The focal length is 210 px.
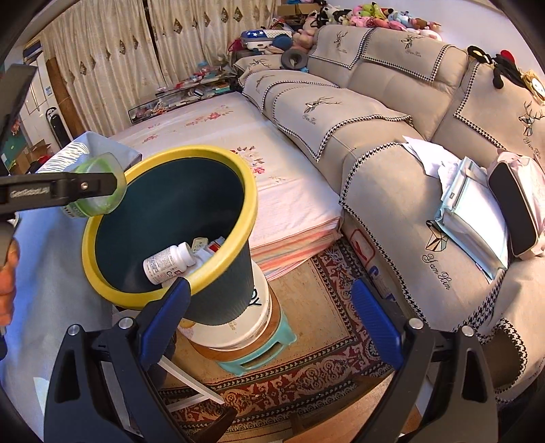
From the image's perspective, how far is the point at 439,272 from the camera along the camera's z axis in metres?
0.37

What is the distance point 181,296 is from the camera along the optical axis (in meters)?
0.10

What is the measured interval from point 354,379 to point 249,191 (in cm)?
77.5

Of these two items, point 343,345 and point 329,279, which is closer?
point 343,345

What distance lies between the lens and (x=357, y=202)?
25.69 inches

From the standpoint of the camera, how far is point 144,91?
6.202ft

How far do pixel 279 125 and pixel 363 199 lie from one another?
759mm

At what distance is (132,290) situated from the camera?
241 mm

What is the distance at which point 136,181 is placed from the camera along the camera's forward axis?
0.875 feet

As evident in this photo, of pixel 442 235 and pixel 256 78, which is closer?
pixel 442 235

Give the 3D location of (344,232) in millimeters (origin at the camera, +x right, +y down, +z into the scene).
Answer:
(323, 40, 871)

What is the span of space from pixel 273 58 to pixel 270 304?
78.13 inches

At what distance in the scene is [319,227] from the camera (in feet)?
2.58

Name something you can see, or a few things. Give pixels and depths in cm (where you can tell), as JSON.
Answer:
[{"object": "white bucket", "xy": [238, 327], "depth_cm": 35.5}, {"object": "trash bin", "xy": [252, 201], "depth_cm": 19.8}, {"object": "jar", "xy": [116, 199], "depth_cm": 13.8}, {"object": "white pill bottle", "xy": [169, 262], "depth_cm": 29.4}, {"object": "teal stool", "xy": [266, 354]}]

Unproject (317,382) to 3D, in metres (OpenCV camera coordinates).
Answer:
(0.170, 0.569, 0.578)

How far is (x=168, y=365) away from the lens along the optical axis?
1.311 ft

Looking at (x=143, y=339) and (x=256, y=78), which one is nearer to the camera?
(x=143, y=339)

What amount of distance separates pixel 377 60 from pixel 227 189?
4.455 ft
